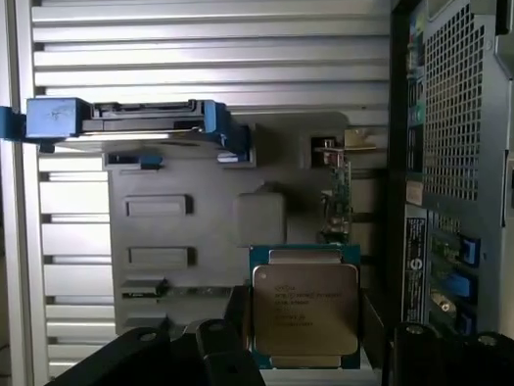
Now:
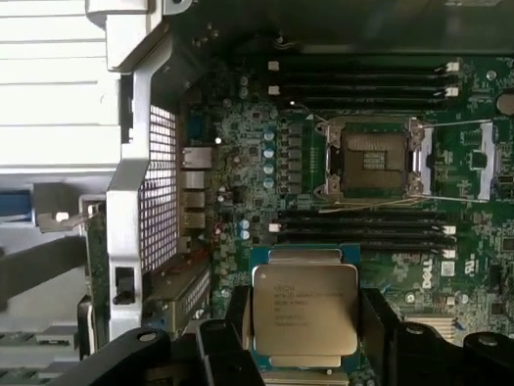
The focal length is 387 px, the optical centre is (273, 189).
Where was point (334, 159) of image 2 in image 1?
out of view
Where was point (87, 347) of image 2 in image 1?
hidden
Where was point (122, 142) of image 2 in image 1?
[497, 34]
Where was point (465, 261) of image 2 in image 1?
out of view
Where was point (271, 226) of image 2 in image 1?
hidden
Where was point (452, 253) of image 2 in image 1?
out of view
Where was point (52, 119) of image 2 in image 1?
[249, 57]
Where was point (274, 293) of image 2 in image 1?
moved
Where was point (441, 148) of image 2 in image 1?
out of view
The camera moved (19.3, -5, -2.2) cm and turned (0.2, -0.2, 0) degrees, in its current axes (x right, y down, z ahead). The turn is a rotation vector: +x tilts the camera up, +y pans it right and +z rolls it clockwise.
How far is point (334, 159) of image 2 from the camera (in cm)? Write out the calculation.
Match in image 1: out of view, so can't triangulate
Depth ~ 33.9 cm
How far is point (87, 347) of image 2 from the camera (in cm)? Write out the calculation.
Match in image 1: hidden, so can't triangulate
Depth ~ 29.6 cm
